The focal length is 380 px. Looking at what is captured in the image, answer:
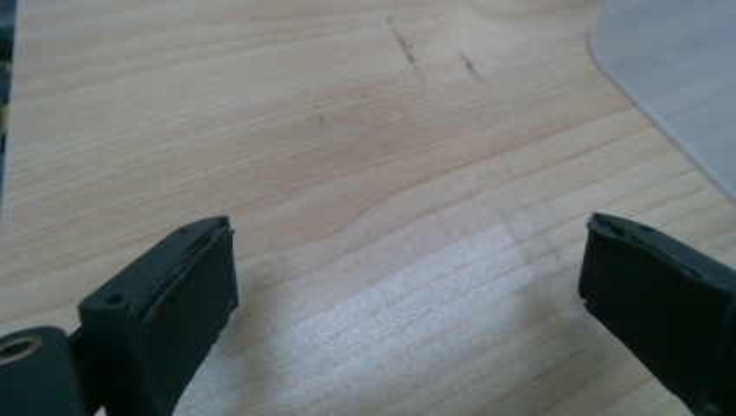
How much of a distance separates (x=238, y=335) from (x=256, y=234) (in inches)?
1.15

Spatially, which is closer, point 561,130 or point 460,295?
point 460,295

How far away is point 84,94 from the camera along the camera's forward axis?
0.457 feet

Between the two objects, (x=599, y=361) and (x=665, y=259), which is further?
(x=599, y=361)

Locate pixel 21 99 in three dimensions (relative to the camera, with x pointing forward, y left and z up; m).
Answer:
(0.138, 0.127, 0.040)

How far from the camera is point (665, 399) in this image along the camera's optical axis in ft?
0.305

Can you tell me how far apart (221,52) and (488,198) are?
0.118m

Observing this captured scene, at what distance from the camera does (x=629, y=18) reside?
0.532 ft

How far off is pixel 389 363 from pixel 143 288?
0.062 meters

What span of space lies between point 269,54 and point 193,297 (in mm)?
112

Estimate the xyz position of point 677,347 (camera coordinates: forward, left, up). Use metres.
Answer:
(0.067, -0.056, -0.025)

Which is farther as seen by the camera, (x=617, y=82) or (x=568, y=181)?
(x=617, y=82)

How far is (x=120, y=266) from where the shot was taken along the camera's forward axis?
108mm

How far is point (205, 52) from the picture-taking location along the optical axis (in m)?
0.151

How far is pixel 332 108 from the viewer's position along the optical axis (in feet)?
0.450

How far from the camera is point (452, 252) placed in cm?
11.1

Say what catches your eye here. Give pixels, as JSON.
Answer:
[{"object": "clear box", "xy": [677, 78]}]

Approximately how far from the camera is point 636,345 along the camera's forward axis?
7.6 cm
